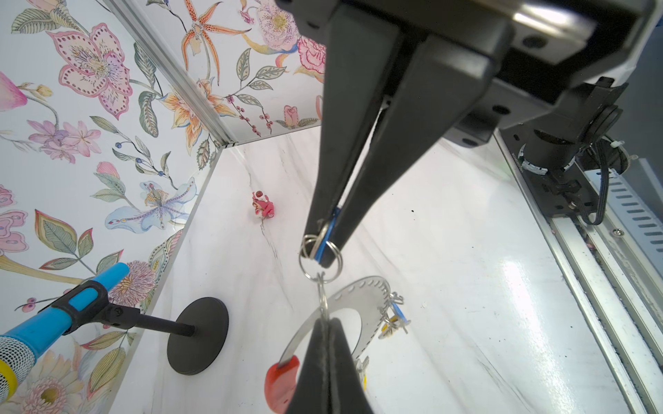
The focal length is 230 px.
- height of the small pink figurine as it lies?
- 6 cm
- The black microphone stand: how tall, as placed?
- 19 cm
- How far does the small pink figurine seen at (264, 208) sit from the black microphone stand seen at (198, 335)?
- 24 cm
